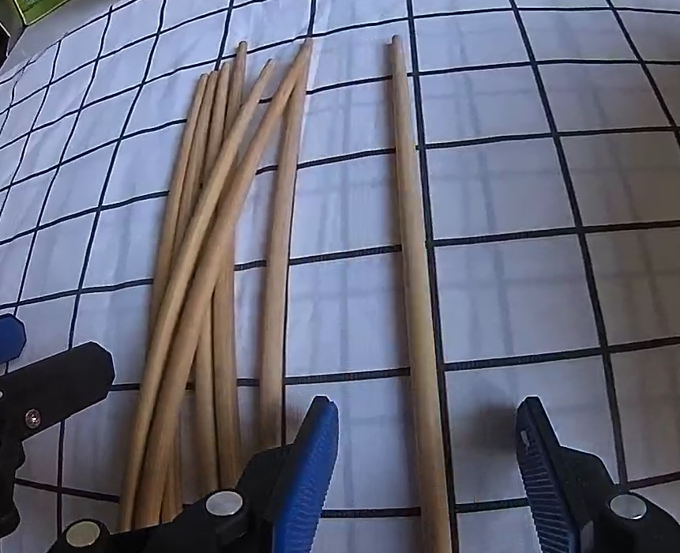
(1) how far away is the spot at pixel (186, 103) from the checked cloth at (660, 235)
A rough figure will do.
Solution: roughly 20cm
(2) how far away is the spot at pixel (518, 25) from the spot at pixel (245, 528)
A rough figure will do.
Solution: roughly 20cm
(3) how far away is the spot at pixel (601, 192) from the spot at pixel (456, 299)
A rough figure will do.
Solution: roughly 6cm
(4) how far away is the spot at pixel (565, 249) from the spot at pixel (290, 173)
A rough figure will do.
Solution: roughly 10cm
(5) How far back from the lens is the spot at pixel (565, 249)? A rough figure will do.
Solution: roughly 13cm
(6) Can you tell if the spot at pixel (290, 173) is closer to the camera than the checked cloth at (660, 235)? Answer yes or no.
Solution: no
